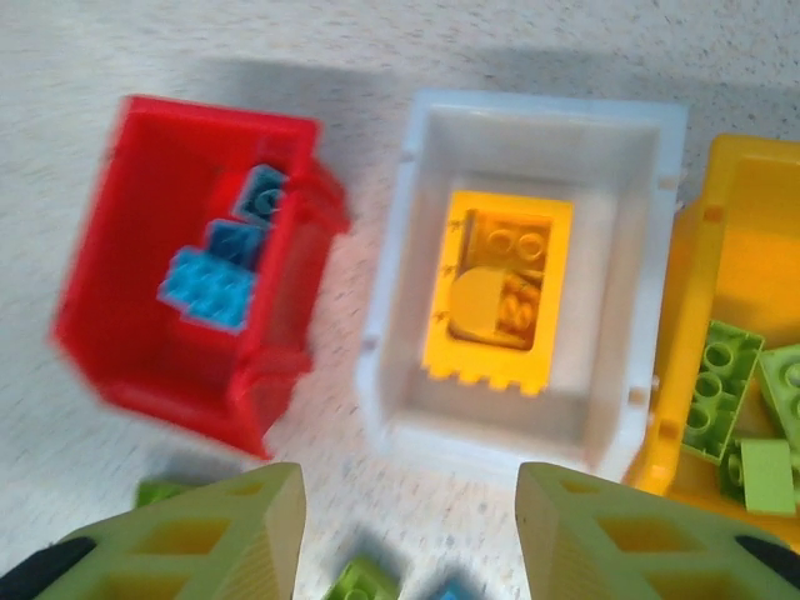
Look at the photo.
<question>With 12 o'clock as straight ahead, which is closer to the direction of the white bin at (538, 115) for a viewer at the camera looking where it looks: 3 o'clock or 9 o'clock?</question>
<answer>3 o'clock</answer>
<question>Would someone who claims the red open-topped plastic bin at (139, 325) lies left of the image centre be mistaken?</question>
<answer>no</answer>
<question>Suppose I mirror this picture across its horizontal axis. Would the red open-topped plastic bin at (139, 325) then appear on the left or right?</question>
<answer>left</answer>
